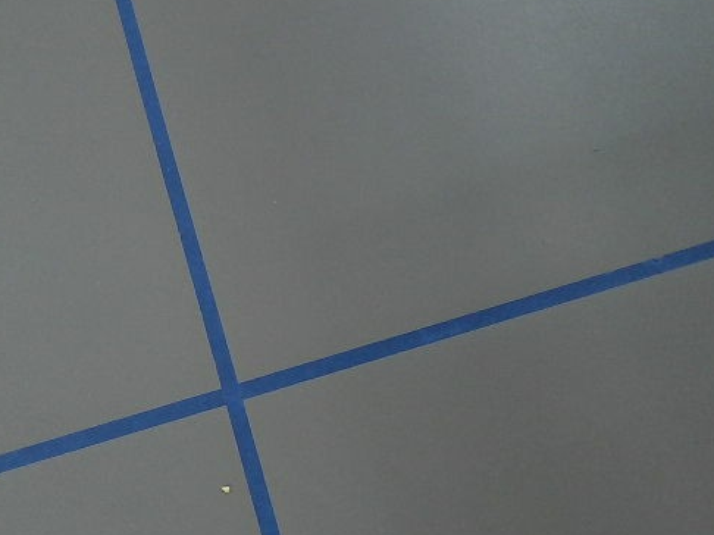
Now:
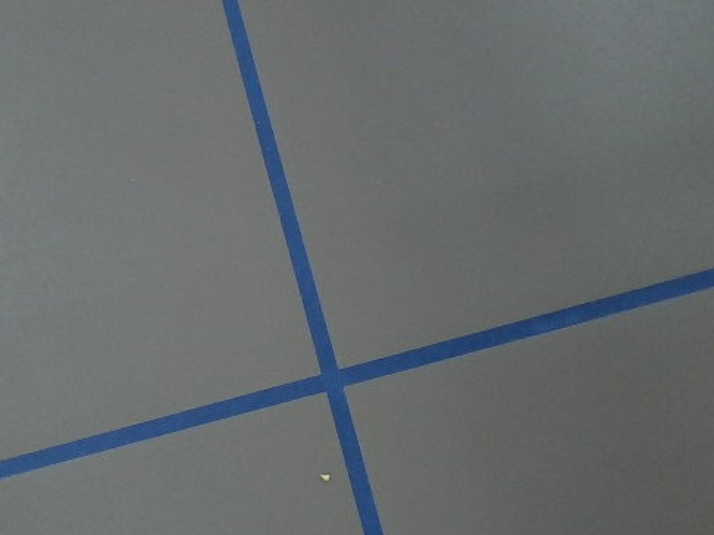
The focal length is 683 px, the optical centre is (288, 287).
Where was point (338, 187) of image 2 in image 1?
[237, 206]
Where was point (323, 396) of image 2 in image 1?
[224, 409]
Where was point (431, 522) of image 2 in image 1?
[327, 528]
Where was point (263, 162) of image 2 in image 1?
[163, 182]
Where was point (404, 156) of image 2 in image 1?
[300, 176]
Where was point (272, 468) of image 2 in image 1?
[173, 482]
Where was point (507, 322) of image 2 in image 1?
[397, 334]
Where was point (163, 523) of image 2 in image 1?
out of view
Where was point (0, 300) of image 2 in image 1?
out of view
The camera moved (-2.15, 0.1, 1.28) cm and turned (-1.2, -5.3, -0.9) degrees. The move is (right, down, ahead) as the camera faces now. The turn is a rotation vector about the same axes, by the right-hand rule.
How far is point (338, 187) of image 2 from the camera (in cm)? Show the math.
In image 1: (237, 206)
Lens distortion: small
Without the rotation = (237, 206) rotated by (1.2, 5.3, 0.9) degrees = (302, 191)
Disparity in x = 302 - 338 = -36 px
Pixels from centre = 302 - 288 = 14 px
Depth = (focal length · move right - pixels from centre · move ahead) / disparity = (683 · (-2.15) - 14 · 1.28) / (-36) = (-1468.45 - 17.92) / (-36) = -1486.37 / (-36) = 41.3 cm
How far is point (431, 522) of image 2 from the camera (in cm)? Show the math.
In image 1: (327, 528)
Lens distortion: small
Without the rotation = (327, 528) rotated by (1.2, 5.3, 0.9) degrees = (387, 515)
Disparity in x = 387 - 431 = -44 px
Pixels from centre = 387 - 288 = 99 px
Depth = (focal length · move right - pixels from centre · move ahead) / disparity = (683 · (-2.15) - 99 · 1.28) / (-44) = (-1468.45 - 126.72) / (-44) = -1595.17 / (-44) = 36.3 cm
